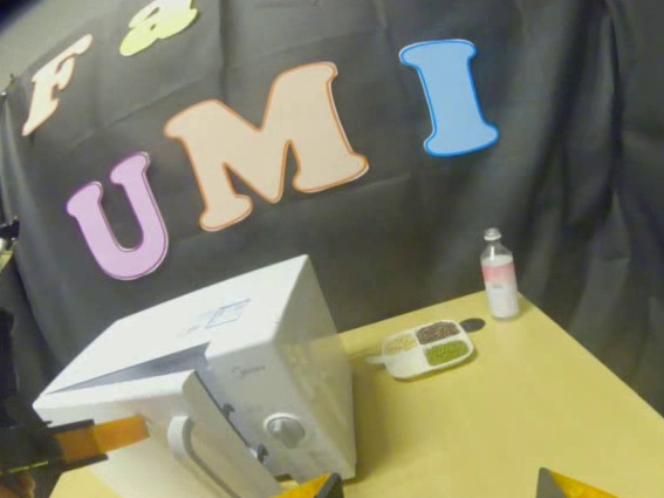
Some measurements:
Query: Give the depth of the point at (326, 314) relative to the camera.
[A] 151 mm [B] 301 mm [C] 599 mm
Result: C
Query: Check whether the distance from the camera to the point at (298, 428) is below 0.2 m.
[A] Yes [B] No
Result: B
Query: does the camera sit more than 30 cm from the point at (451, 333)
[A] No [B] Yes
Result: B
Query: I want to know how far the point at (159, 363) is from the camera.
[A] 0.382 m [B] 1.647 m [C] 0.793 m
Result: A
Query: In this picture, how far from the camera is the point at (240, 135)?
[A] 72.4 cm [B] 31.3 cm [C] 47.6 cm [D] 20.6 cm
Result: A
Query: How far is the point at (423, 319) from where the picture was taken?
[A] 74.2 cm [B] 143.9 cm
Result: A
